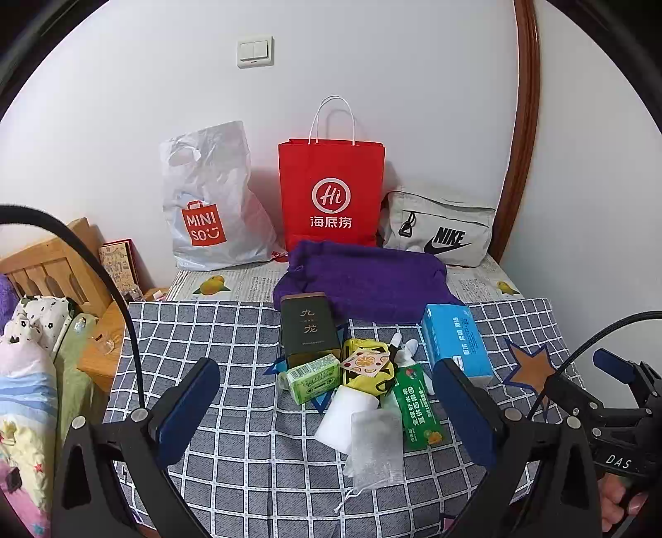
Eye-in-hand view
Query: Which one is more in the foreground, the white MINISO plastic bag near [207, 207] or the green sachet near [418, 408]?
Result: green sachet
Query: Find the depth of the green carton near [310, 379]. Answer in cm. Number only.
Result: 31.9
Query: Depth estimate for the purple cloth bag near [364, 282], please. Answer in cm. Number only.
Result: 55.0
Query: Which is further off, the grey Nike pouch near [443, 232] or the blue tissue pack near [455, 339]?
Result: grey Nike pouch
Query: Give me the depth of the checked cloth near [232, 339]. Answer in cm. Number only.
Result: 41.3
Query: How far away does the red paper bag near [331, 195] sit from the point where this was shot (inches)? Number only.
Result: 21.1
